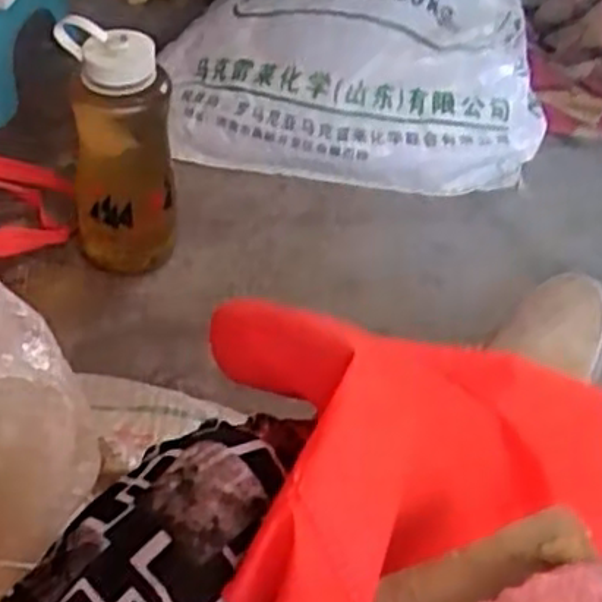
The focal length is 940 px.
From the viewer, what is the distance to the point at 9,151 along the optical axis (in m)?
1.049

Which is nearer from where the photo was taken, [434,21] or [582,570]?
[582,570]

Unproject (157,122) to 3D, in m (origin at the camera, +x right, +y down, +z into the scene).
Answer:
(-0.136, -0.169, 0.881)

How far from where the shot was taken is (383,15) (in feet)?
3.471

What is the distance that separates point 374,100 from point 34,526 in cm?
70.8

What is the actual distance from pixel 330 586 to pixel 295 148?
0.776 meters

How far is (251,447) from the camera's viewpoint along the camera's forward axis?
17.00 inches

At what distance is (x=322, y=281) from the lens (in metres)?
0.987

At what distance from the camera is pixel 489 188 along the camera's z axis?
3.746ft

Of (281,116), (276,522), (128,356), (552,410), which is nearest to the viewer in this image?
(276,522)

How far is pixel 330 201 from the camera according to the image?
1101mm

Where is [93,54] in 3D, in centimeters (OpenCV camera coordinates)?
(-18.7, -22.1, 82.9)

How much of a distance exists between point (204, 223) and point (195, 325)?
0.624ft

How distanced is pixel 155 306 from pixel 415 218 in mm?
347

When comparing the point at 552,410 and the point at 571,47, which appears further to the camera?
the point at 571,47

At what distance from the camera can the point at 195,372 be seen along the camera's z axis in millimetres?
904

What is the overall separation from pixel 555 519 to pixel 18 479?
0.915 feet

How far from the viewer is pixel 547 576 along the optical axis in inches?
15.79

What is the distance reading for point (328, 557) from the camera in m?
0.369

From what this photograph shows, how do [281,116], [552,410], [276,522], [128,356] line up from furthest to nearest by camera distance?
1. [281,116]
2. [128,356]
3. [552,410]
4. [276,522]

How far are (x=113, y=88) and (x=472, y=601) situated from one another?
600 millimetres

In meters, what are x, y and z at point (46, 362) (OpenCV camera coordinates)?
(-0.143, 0.035, 0.515)

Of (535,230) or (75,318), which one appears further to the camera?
(535,230)
